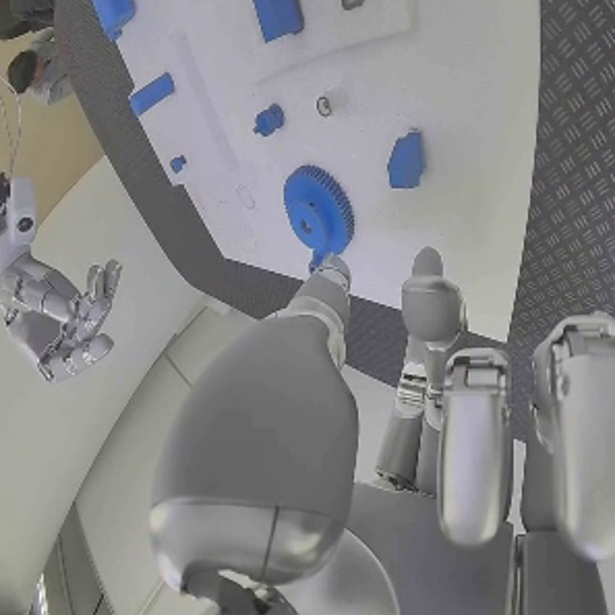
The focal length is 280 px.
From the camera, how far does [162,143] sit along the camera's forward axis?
0.279 meters

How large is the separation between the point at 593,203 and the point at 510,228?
0.045 m

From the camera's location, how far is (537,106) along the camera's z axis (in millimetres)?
77

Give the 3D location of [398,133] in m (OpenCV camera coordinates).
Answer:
(0.044, -0.073, 0.130)

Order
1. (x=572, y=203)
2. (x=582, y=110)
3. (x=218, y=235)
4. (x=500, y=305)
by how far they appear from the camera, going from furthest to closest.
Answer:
1. (x=218, y=235)
2. (x=500, y=305)
3. (x=572, y=203)
4. (x=582, y=110)

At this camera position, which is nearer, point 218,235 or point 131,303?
point 218,235

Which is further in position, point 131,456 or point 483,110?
point 131,456

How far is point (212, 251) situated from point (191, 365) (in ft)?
3.286

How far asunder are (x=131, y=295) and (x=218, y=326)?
0.498 metres

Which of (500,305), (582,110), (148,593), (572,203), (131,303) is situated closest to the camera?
(582,110)

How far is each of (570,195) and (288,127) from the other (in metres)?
0.167

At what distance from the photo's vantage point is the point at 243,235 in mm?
313

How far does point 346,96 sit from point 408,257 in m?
0.093

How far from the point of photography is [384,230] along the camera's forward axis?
0.180m

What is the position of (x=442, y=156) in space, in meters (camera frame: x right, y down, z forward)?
(0.064, -0.062, 0.122)

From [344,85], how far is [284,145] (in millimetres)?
68

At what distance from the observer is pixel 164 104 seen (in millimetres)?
231

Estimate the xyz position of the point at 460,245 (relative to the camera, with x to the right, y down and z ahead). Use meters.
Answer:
(0.088, -0.031, 0.146)

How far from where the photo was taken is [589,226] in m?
0.088

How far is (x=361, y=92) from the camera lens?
12.8cm

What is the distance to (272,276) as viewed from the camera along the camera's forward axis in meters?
0.337

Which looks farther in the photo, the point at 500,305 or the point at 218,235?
the point at 218,235

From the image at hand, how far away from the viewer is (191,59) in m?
0.184
